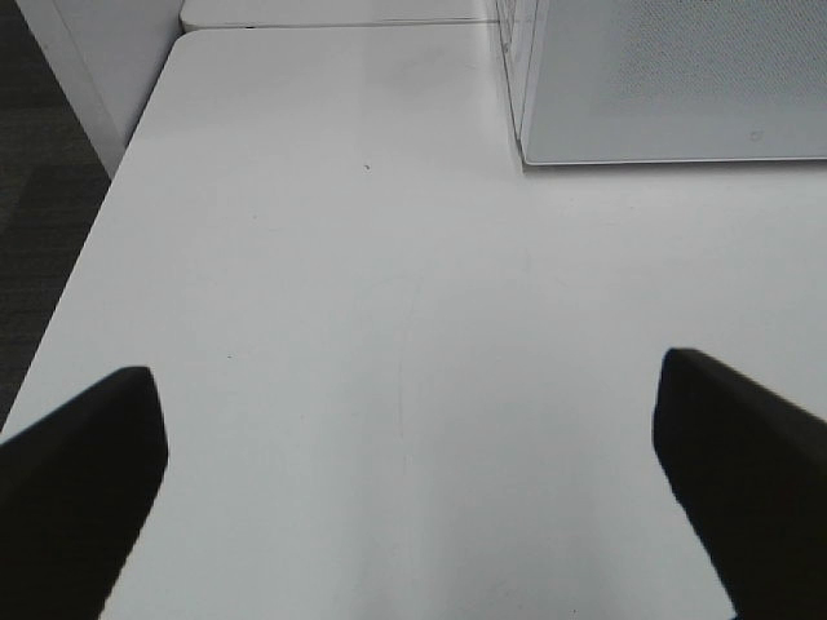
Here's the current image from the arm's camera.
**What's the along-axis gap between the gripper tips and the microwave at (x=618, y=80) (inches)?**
14.6 inches along the approach axis.

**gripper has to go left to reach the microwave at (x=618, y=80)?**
No.

